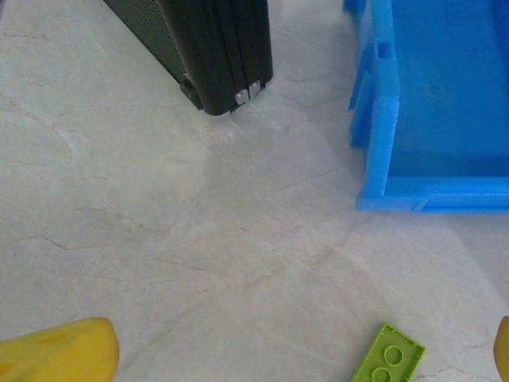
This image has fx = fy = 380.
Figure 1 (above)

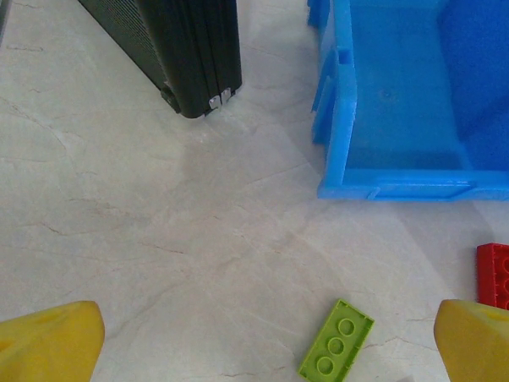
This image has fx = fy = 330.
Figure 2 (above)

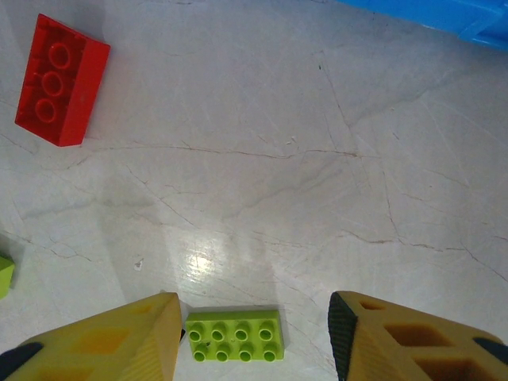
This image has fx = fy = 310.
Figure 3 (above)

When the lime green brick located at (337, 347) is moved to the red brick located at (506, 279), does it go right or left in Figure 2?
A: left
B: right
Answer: B
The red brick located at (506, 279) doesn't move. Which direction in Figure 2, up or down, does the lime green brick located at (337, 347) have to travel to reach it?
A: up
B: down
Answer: A
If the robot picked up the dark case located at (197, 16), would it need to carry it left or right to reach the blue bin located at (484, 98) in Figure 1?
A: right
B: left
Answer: A
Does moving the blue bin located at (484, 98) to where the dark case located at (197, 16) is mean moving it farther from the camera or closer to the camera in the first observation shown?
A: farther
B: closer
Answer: B
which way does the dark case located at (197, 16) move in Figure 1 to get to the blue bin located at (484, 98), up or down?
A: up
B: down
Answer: B
